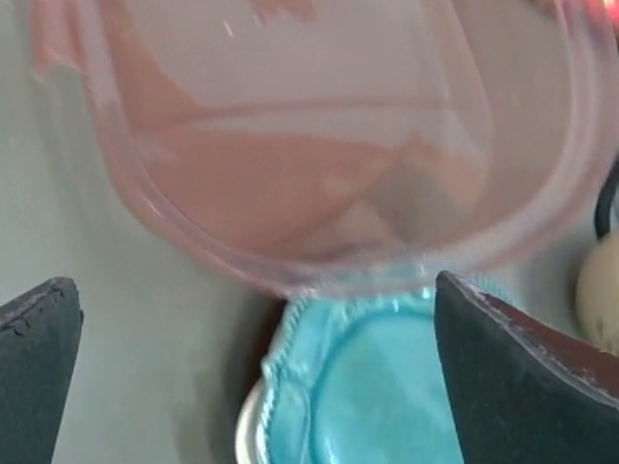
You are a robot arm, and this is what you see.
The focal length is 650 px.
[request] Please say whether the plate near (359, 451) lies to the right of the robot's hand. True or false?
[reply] true
